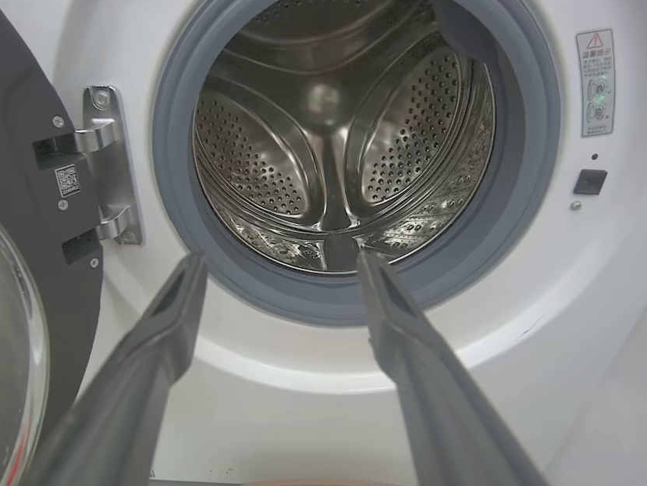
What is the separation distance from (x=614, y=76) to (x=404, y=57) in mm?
403

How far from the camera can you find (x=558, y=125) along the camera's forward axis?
33.2 cm

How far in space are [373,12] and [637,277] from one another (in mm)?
506

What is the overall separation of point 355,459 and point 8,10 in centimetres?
58.9

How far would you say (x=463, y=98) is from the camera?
27.95 inches

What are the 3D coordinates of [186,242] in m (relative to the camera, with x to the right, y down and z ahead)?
(-0.134, 0.000, 0.365)

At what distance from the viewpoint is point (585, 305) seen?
40.0cm

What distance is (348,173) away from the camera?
757mm

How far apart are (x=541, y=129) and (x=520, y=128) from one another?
16 mm

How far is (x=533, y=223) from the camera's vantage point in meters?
0.380

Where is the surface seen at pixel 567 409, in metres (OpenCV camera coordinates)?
(0.290, 0.198, 0.480)

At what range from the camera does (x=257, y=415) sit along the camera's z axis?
46.4 cm

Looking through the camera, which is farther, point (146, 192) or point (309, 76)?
point (309, 76)

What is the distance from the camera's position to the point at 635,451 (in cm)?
66.4

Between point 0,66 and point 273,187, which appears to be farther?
point 273,187

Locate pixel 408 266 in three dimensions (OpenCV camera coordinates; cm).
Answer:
(9.7, 2.7, 45.8)

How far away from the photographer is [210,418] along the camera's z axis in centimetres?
46.5

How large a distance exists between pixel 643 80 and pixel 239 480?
2.069 feet

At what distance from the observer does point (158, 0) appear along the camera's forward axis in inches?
10.59

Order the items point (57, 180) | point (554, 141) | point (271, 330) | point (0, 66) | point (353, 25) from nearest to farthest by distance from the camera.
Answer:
1. point (0, 66)
2. point (57, 180)
3. point (554, 141)
4. point (271, 330)
5. point (353, 25)

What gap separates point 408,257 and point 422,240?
0.028 meters

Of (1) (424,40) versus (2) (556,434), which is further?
(1) (424,40)

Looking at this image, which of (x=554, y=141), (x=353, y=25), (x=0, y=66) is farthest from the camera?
(x=353, y=25)
